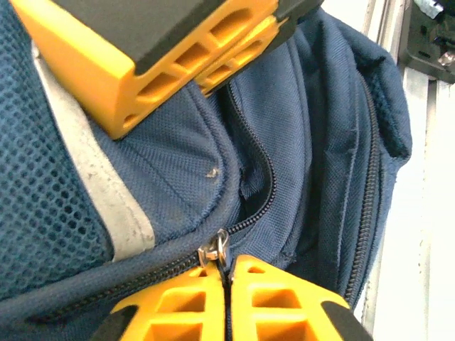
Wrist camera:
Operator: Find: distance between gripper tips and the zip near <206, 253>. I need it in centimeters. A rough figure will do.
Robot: 2 centimeters.
